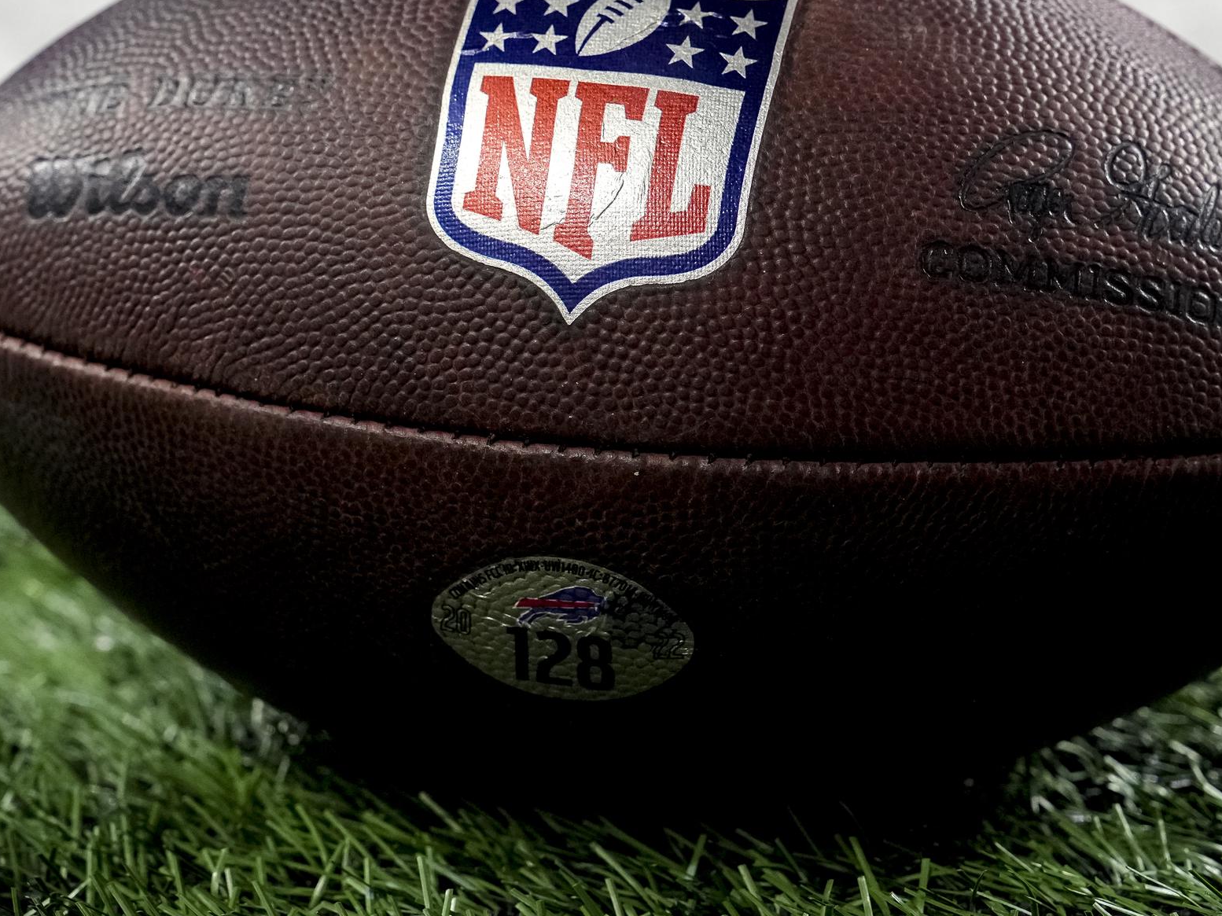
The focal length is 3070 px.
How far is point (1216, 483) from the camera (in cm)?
52.4
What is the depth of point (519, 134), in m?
0.519
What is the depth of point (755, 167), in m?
0.516
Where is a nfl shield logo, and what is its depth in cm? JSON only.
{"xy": [603, 124], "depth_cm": 51.8}
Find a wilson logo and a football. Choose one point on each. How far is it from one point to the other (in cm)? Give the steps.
Wilson logo: at (127, 189), depth ~ 54.3 cm
Football: at (671, 318), depth ~ 51.1 cm
Gap across the image ~ 9.8 cm
Depth gap = 54.3 - 51.1 = 3.2 cm
Total distance = sqrt(gap across the image**2 + depth gap**2) = sqrt(9.8**2 + 3.2**2) = 10.3 cm
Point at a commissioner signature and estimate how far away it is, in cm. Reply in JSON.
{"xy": [1120, 202], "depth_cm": 52.6}
